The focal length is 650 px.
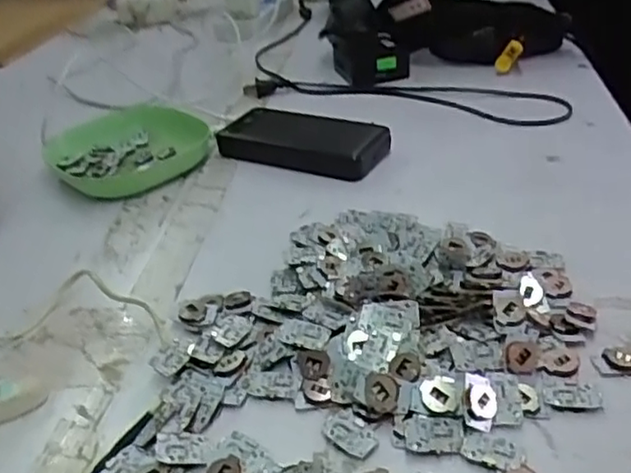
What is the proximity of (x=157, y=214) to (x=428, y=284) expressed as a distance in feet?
0.84

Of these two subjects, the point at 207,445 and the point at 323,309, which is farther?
the point at 323,309

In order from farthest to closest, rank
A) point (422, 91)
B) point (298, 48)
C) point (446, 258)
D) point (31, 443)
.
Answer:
point (298, 48) → point (422, 91) → point (446, 258) → point (31, 443)

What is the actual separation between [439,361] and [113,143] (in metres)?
0.45

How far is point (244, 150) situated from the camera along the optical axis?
0.62m

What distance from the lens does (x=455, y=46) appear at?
779 mm

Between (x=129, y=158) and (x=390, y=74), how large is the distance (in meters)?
0.32

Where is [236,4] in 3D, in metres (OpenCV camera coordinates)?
(-0.121, -0.354, 0.999)

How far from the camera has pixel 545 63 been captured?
0.78 m

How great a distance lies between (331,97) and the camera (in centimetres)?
75.8

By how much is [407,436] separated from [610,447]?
0.10 m

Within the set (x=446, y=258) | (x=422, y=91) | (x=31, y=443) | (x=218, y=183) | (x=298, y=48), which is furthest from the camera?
(x=298, y=48)

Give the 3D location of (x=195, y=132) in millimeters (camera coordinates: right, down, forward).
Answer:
(-119, -103, 648)

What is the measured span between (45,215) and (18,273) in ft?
0.23

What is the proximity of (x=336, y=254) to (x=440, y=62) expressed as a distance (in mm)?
439

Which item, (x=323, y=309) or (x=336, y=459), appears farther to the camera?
(x=323, y=309)

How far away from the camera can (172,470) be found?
32.8 cm

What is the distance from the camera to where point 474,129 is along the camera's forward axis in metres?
0.63

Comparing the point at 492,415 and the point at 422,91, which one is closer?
the point at 492,415

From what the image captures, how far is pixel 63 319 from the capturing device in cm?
45.1

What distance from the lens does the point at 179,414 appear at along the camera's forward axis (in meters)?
0.36

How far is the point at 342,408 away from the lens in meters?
0.35

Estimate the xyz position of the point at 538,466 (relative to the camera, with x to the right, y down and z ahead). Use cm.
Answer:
(10.8, 11.1, 31.6)
